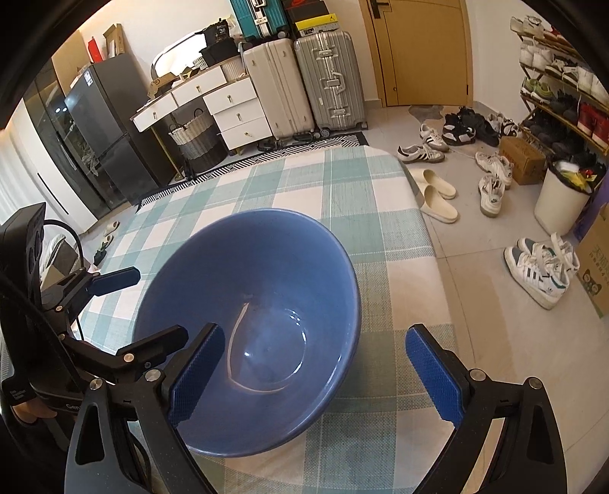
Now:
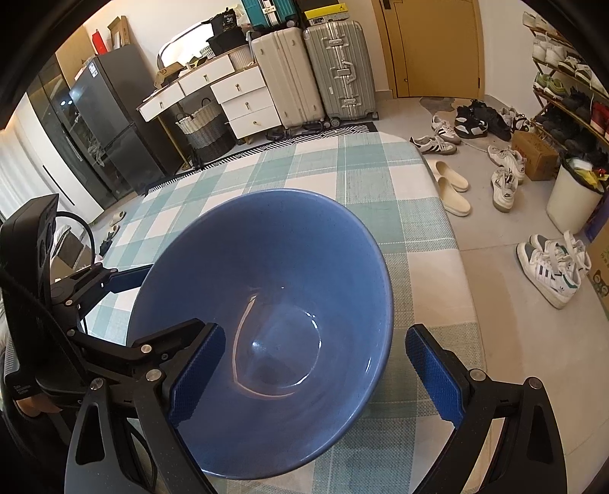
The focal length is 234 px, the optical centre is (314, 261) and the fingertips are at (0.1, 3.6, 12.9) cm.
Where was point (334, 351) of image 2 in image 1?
[317, 350]
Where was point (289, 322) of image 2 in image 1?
[278, 325]
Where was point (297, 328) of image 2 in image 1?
[286, 331]
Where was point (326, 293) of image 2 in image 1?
[310, 299]
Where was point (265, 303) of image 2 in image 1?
[257, 308]
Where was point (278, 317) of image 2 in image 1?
[268, 321]
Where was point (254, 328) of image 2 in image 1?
[247, 331]
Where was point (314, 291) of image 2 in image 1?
[299, 298]
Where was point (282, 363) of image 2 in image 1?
[273, 362]
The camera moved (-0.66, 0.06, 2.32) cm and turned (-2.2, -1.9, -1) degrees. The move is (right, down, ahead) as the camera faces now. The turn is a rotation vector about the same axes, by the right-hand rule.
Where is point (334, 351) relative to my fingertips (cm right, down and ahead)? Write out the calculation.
Same point in image 1: (317, 350)
Lens distortion: small
With the camera's turn undone = (317, 350) rotated by (2.2, 1.9, 1) degrees = (323, 340)
Disparity in x = 323 − 334 = -11 px
Pixels from centre = 323 − 314 = 9 px
Depth = (focal length × move right − pixels from centre × move ahead) ÷ disparity = (234 × (-0.66) − 9 × 2.32) ÷ (-11) = (-154.44 − 20.88) ÷ (-11) = -175.32 ÷ (-11) = 15.9 cm
Right of the camera ≈ 1.4 cm
Down from the camera ≈ 6.5 cm
From the fingertips = (right, down, depth) − fingertips = (1.4, 6.5, 15.9) − (0.1, 3.6, 12.9) = (1.3, 2.9, 3.0) cm
If I closed now, would that point be between the fingertips? no
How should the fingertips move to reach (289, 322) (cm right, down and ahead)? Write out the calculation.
Same point in image 1: (278, 325)
Lens distortion: small
With the camera's turn undone = (278, 325) rotated by (2.2, 1.9, 1) degrees = (285, 315)
Disparity in y = 315 − 322 = -7 px, too small to triangulate
Depth by eye ≈ 18.6 cm
Right of the camera ≈ -2.1 cm
Down from the camera ≈ 5.0 cm
From the fingertips = (right, down, depth) − fingertips = (-2.1, 5.0, 18.6) − (0.1, 3.6, 12.9) = (-2.2, 1.4, 5.7) cm
If I closed now, would that point be between the fingertips? no
